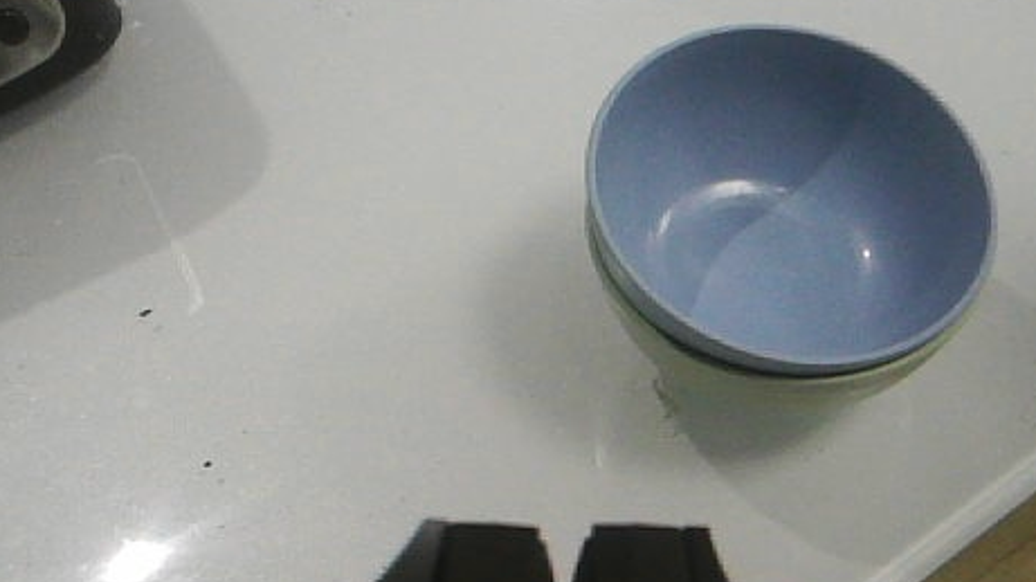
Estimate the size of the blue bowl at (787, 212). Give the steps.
True size: about 13.0 cm
Opposite edges: (589, 201), (989, 201)
Size in the image = 989 - 589 = 400 px
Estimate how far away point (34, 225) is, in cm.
45.2
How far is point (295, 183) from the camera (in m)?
0.462
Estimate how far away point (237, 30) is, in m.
0.518
